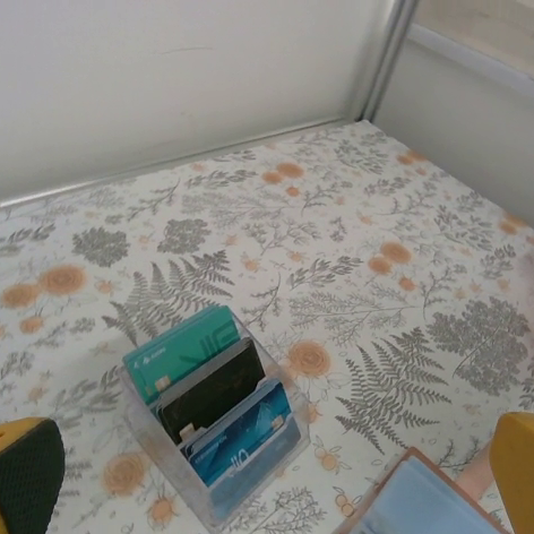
The z-distance from the camera to the credit card at (243, 430) is 31.8 cm.
Relative to the jaws, the side-to-side position of the credit card at (243, 430) is 1.9 cm left.
Aiming the end effector at the card holder at (216, 504) requires, in the camera image, a move down.
Relative to my fingers, the card holder at (216, 504) is on my left.
Depth-wise, along the approach, the card holder at (216, 504) lies in front of the fingers by 13.2 cm.
